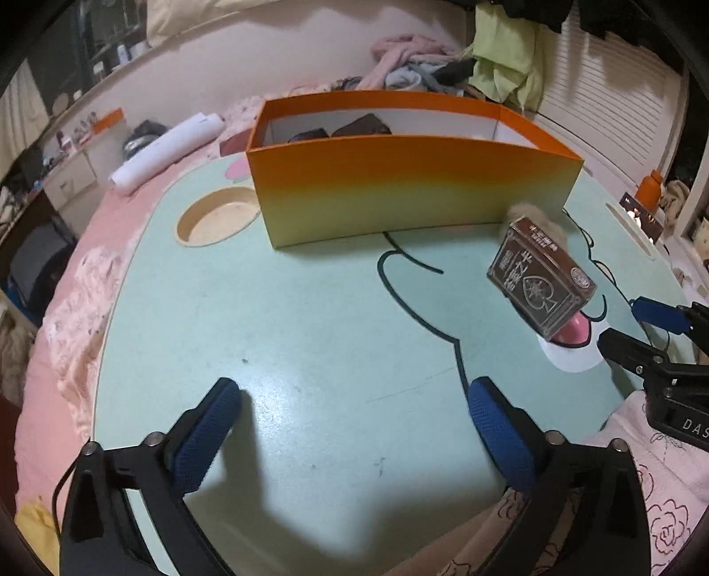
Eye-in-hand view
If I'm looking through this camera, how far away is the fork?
not in frame

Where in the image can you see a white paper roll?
(x=166, y=146)

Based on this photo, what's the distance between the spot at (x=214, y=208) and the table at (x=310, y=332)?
about 169 millimetres

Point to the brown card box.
(x=543, y=279)

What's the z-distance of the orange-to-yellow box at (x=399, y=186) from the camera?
about 141 millimetres

